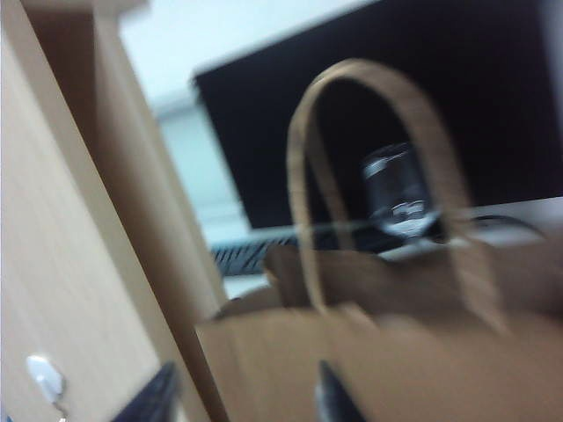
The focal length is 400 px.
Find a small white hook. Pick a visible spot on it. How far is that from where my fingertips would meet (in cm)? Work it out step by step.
Where the fingertips would meet: pixel (249, 365), depth ≈ 9.6 cm
Small white hook: pixel (43, 376), depth ≈ 27.2 cm
Ahead = object depth - fingertip depth = 27.2 - 9.6 = 17.6 cm
Right of the fingertips ≈ -15.6 cm
Down from the fingertips ≈ 7.7 cm
Distance = sqrt(ahead^2 + right^2 + down^2) = sqrt(17.6^2 + (-15.6)^2 + 7.7^2) = 24.7 cm
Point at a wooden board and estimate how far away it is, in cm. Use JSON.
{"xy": [53, 247], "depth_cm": 21.4}
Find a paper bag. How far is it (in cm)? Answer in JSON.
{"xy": [395, 360], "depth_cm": 18.7}
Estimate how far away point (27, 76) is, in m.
0.179
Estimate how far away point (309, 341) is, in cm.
20.2
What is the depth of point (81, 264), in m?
0.210
